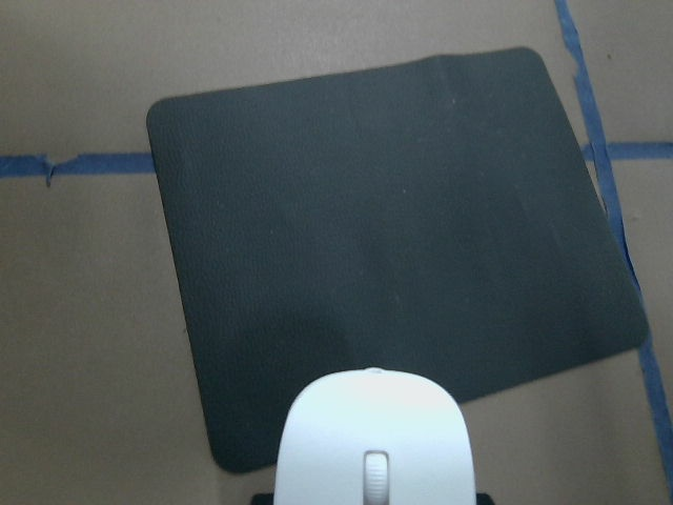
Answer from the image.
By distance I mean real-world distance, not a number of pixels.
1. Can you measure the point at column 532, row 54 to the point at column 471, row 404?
7.5 in
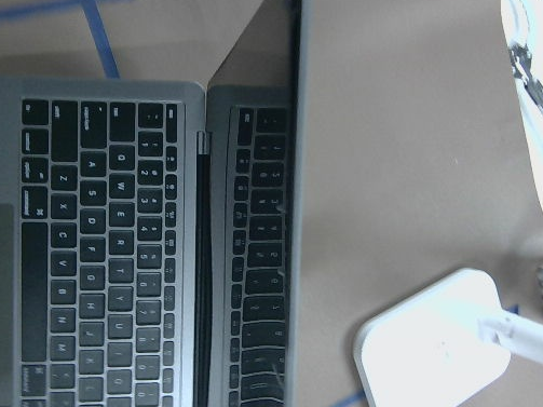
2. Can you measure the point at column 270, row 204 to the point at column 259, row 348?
2.3 in
